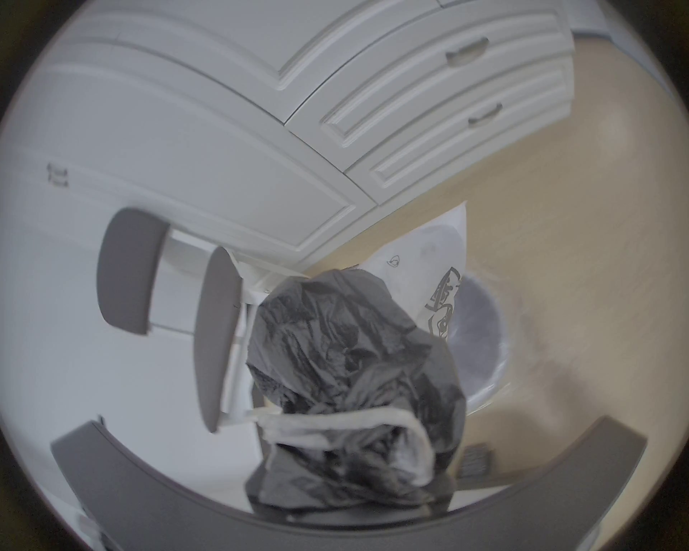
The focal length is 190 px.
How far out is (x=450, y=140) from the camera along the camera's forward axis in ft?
1.256

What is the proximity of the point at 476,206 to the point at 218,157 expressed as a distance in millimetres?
680

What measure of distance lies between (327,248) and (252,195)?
37.7cm

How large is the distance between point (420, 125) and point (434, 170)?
6.50 inches

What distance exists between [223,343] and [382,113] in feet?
1.748

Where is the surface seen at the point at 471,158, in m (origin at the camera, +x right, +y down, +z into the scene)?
(0.390, -0.358, 0.442)

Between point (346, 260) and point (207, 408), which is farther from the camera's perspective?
point (346, 260)

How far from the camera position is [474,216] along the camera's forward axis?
0.443 metres

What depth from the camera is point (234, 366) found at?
0.982 feet

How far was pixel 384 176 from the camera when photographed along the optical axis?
0.478 metres

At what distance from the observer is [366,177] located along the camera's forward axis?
472 mm

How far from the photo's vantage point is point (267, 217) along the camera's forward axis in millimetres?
537

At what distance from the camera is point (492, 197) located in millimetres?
414

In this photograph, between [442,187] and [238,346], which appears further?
[442,187]

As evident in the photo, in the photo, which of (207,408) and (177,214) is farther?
(177,214)

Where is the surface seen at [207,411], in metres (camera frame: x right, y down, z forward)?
(-0.276, 0.276, 0.269)

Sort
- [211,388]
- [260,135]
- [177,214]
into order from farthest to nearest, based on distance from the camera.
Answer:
[177,214], [260,135], [211,388]

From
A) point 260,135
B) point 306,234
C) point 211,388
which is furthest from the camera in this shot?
point 306,234

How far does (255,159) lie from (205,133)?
0.128 meters

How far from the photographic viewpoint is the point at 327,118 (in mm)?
309

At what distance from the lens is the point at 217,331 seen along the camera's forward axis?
276 mm

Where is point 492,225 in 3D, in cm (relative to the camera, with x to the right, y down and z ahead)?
(39.5, -13.4, 40.5)

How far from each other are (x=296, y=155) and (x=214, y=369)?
477 mm
